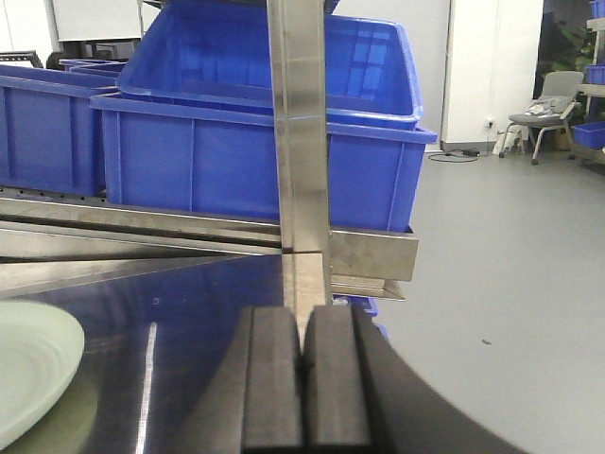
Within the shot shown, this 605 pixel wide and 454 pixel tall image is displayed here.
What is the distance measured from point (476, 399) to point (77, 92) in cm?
144.2

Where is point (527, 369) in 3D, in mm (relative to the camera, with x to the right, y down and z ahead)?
(792, 556, 1659)

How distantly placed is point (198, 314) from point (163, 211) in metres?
0.23

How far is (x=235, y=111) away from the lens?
0.64m

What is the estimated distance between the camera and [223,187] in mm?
666

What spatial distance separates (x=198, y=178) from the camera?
661 mm

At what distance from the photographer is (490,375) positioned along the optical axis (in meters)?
1.63

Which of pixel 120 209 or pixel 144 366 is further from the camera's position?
pixel 120 209

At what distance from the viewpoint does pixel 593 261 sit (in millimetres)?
2442

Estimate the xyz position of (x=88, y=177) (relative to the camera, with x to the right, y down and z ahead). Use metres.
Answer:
(-0.335, -0.054, 0.738)

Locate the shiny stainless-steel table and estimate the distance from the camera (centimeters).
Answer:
(188, 312), 48.4 centimeters

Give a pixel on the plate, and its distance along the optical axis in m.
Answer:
(29, 369), 0.376 m

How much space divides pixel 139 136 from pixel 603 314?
7.344 ft

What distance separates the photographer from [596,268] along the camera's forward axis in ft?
7.85

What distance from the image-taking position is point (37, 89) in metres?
0.69

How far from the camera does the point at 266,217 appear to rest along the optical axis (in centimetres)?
67.7

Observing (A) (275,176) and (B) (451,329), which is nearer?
(A) (275,176)

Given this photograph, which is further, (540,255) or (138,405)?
(540,255)

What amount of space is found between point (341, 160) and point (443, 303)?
5.372ft
